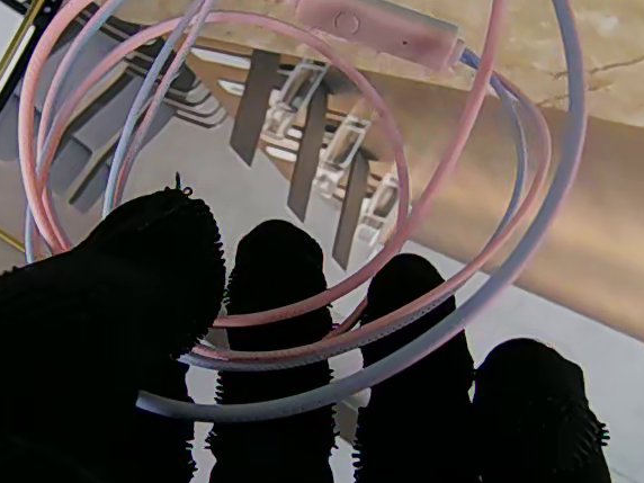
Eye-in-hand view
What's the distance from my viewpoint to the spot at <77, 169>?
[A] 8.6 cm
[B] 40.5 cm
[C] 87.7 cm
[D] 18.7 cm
[C]
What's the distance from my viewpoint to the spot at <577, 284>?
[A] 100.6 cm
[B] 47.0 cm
[B]
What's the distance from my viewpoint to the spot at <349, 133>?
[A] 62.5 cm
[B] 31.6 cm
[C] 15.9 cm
[A]
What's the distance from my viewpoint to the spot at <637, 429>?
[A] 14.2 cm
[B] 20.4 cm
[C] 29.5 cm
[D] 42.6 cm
[D]
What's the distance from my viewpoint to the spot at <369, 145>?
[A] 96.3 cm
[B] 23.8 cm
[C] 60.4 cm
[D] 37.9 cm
[C]
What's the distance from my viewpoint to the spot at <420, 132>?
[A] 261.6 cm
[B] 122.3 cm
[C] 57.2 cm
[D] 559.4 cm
[C]
